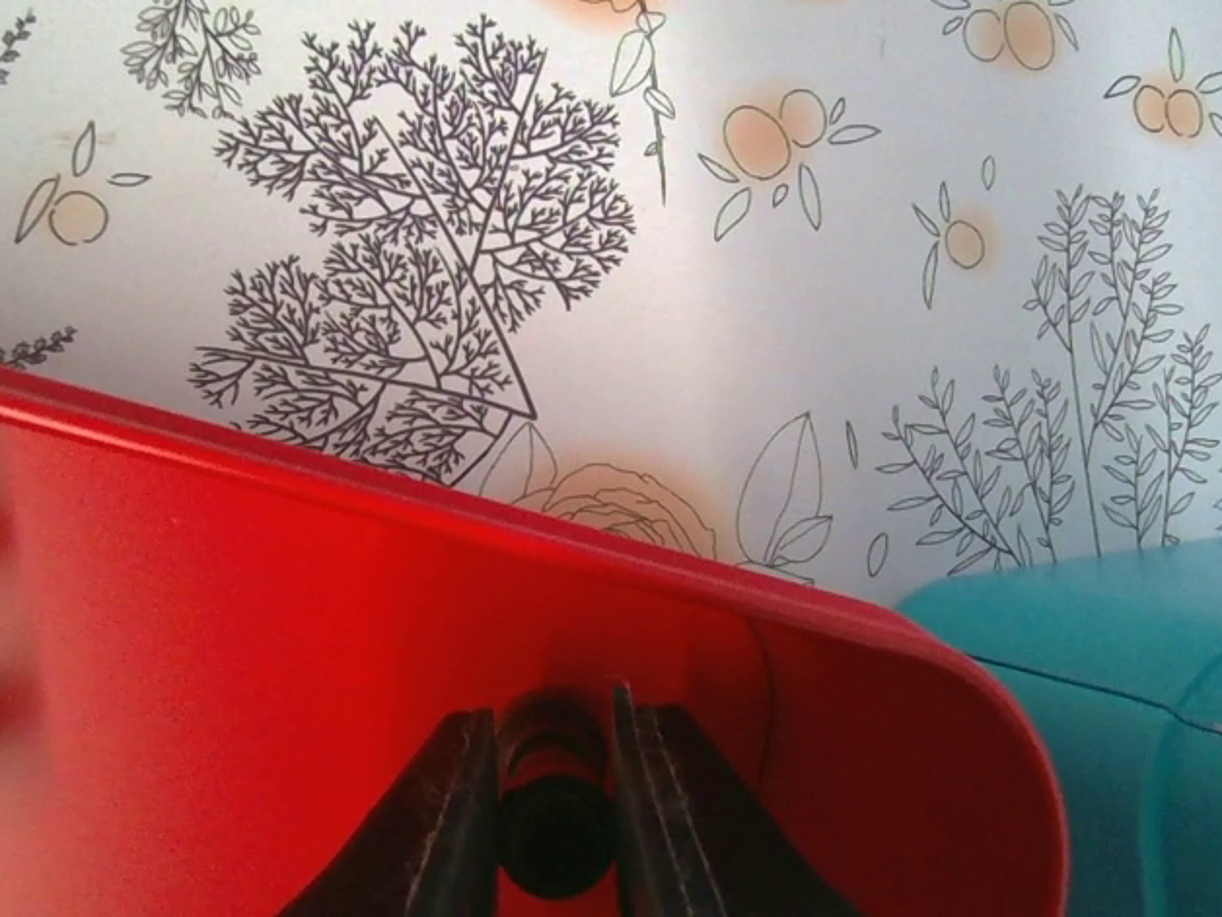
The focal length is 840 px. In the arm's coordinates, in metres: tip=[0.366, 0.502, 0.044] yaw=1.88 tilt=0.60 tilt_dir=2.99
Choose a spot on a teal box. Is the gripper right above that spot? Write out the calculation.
Teal box: at (1184, 655)
Going straight down, the gripper lands at: (571, 754)
Error right in the picture ≈ 0.065 m
Error up in the picture ≈ 0.011 m
Picture right, in the arm's axes = (cos(yaw), sin(yaw)) = (cos(1.88), sin(1.88)) = (-0.304, 0.953)
Picture up, in the arm's axes = (-sin(yaw), cos(yaw)) = (-0.953, -0.304)
Move = error right × picture right + error up × picture up = 0.065 × (-0.304, 0.953) + 0.011 × (-0.953, -0.304) = (-0.030, 0.059) m
Target = tip + move = (0.366, 0.502) + (-0.030, 0.059) = (0.336, 0.561) m
Distance to move = √((-0.030)² + 0.059²) = 0.066 m
Lined up (within 0.02 m)? 0.066 ≥ 0.02, so no
